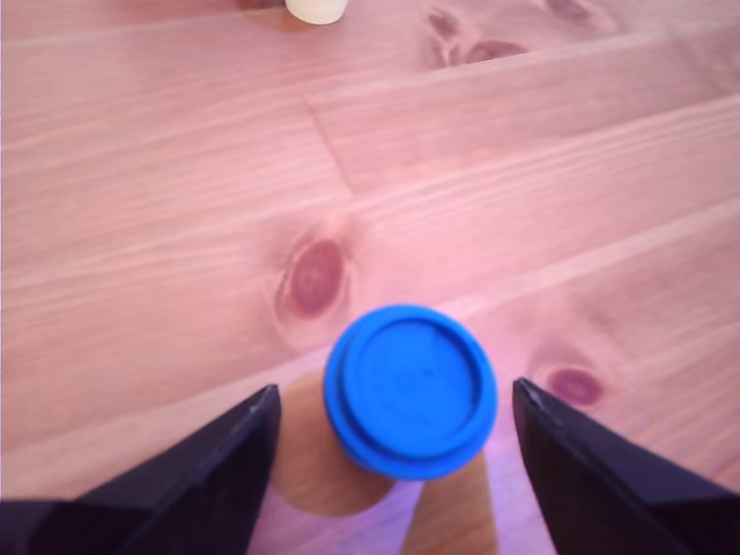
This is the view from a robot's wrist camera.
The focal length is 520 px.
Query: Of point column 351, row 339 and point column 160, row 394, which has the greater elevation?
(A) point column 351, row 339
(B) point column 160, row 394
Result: A
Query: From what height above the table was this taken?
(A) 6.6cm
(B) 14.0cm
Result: B
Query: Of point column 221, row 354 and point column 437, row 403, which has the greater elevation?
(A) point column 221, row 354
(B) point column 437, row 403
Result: B
